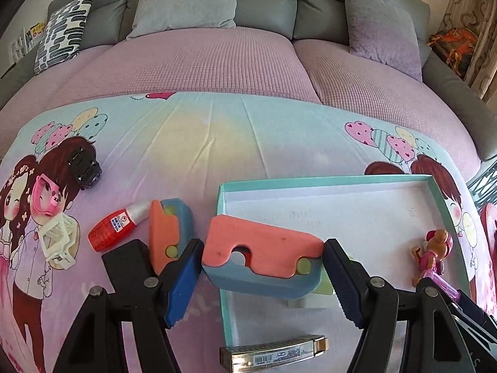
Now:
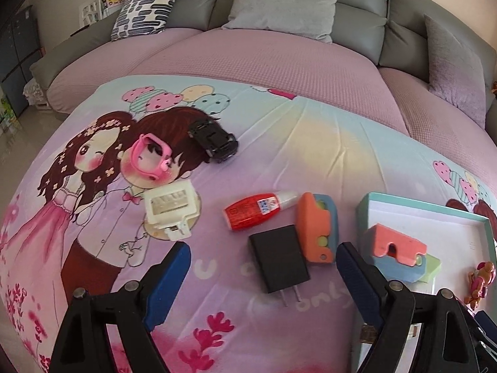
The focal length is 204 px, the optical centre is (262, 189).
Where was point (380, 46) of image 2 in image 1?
[293, 19]
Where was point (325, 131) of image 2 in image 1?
[194, 123]
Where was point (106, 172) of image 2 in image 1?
[22, 217]
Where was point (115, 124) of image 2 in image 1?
[25, 169]
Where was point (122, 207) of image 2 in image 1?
[35, 246]
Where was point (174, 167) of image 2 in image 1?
[62, 200]
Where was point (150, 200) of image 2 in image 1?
[42, 237]
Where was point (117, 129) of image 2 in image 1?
[26, 174]
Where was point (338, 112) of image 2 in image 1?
[217, 98]
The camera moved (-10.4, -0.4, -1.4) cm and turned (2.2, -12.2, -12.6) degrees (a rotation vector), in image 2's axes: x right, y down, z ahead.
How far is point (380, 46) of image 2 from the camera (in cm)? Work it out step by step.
Same point in image 1: (293, 19)
Lens distortion: too large to triangulate
Depth: about 59.2 cm
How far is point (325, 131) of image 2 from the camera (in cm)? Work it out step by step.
Same point in image 1: (194, 123)
Lens distortion: too large to triangulate
Depth: about 26.9 cm
